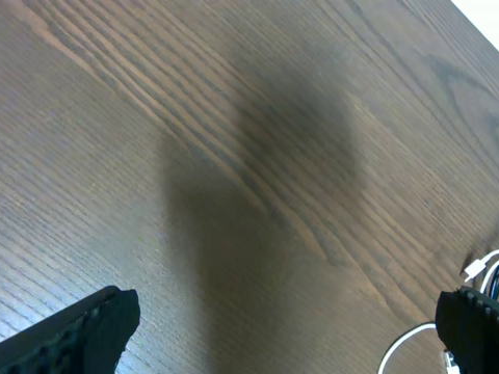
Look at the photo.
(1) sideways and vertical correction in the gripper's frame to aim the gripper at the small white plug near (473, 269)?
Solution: right by 7.1 inches; down by 5.7 inches
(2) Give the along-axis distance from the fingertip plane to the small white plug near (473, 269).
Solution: about 7.5 inches
